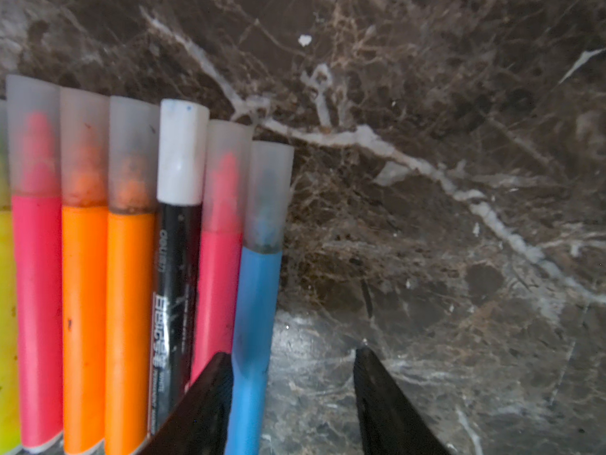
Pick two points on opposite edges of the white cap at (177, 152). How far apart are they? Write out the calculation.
Real size ≈ 1.6 cm
Edges: (159, 151), (205, 154)
Apparent size = √((205 - 159)² + (154 - 151)²) = 46 px
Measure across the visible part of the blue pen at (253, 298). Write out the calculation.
Real size ≈ 1.4 cm
Edges: (237, 297), (276, 301)
Apparent size = √((276 - 237)² + (301 - 297)²) = 39 px
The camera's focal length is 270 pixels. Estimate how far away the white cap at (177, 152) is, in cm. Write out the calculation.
Distance = focal length × real size / apparent size = 270 × 1.6 / 46 = 9.4 cm
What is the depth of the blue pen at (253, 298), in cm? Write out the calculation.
Distance = focal length × real size / apparent size = 270 × 1.4 / 39 = 9.7 cm
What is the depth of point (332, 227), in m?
0.108
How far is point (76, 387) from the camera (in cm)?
10.4
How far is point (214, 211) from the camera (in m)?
0.095
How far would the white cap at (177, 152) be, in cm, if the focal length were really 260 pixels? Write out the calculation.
Distance = focal length × real size / apparent size = 260 × 1.6 / 46 = 9.0 cm
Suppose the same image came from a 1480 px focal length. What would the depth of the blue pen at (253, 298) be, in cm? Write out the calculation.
Distance = focal length × real size / apparent size = 1480 × 1.4 / 39 = 53.1 cm
